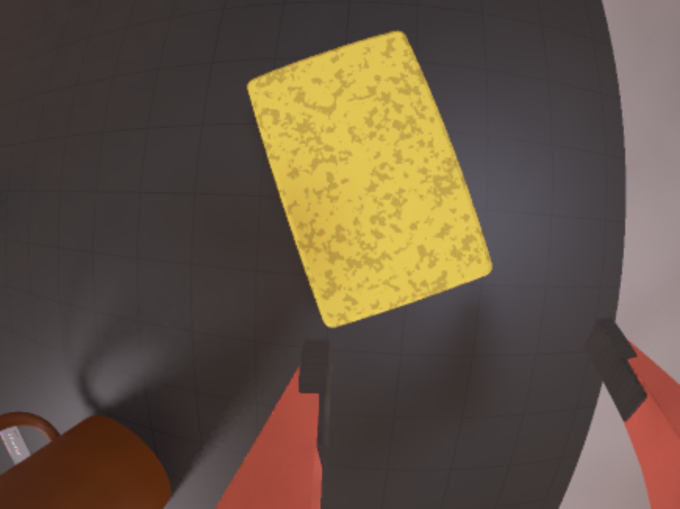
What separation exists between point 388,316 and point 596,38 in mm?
202

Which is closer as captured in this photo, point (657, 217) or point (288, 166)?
point (288, 166)

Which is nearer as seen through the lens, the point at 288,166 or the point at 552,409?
the point at 288,166

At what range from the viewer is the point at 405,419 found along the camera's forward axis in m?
0.170

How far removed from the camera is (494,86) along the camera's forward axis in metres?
0.153

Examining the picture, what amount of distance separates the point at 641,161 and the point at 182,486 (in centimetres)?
122.4

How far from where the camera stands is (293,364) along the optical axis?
173 millimetres

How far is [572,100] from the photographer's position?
0.149 m

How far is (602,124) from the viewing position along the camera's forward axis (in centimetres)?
14.8

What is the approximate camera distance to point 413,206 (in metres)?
0.127

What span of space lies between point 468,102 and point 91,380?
0.280m

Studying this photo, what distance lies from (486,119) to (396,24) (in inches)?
2.69

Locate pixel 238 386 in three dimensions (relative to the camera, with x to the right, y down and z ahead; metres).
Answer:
(-0.054, 0.071, 0.177)

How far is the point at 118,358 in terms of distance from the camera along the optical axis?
0.183 meters

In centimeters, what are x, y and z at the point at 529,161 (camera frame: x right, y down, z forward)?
(9.3, -4.5, 15.4)

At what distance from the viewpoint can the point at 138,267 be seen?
0.580ft
